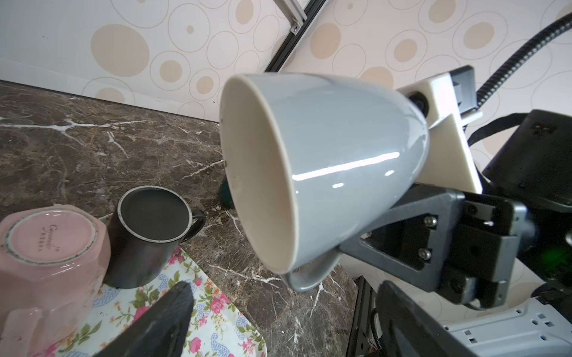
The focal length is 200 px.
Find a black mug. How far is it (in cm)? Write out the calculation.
Position in the image: (152, 225)
Opposite edges: (114, 211), (167, 260)
Size in the image = sqrt((167 - 114)^2 + (260 - 211)^2) = 72 px
Real size ≈ 8.0 cm
Depth = focal length * real size / size in the image = 200 * 8.0 / 72 = 22.2 cm
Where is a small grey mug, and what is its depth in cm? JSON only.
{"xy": [324, 140], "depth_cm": 6.9}
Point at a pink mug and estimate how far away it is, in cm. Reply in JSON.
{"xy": [54, 241], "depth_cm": 15.3}
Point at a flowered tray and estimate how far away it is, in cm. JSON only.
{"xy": [221, 335], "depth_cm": 28.5}
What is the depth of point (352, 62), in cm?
63.8
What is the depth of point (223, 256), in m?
0.38
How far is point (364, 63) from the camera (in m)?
0.62
